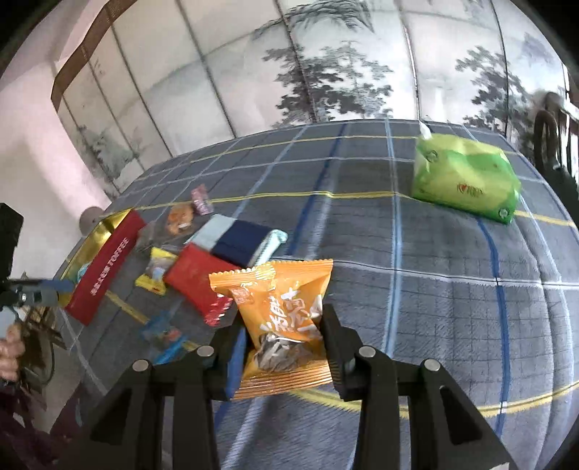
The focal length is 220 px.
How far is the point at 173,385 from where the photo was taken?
0.062m

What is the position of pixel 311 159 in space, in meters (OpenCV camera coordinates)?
(0.045, -0.153, 0.356)

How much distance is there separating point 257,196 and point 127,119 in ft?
5.307

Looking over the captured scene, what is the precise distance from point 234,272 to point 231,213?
0.672ft

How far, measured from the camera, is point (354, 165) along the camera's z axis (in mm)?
306

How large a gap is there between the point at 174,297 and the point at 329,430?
0.202 metres

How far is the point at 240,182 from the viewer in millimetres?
369

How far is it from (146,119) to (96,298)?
4.596 feet

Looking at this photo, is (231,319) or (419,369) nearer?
(419,369)

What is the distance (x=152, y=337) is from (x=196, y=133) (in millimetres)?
1297

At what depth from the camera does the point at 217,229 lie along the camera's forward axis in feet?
0.846

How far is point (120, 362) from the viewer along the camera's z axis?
0.174 metres

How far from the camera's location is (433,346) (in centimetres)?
11.9

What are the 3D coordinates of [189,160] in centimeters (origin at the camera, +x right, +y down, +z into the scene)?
(-30.3, -28.2, 61.9)

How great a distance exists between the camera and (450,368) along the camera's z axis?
0.103 metres

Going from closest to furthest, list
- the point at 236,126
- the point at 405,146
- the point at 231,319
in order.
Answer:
the point at 231,319 → the point at 405,146 → the point at 236,126

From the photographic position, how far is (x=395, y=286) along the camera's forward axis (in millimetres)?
161

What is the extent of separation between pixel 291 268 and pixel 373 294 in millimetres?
81

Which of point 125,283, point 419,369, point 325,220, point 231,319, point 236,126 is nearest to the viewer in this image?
point 419,369

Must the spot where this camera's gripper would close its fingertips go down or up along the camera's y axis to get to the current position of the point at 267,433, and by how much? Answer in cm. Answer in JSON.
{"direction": "down", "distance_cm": 8.6}

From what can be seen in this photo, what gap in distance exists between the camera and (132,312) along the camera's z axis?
0.737ft

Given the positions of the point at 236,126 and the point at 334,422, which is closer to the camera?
the point at 334,422

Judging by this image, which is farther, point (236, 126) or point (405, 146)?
point (236, 126)

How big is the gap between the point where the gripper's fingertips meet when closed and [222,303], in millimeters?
87

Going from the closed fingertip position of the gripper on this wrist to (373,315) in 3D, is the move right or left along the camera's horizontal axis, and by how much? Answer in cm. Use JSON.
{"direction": "right", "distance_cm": 6.4}

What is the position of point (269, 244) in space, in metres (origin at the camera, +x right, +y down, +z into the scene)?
(-0.015, -0.004, 0.218)

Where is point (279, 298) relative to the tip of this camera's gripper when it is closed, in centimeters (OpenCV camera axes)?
(-0.4, -1.1, -1.7)
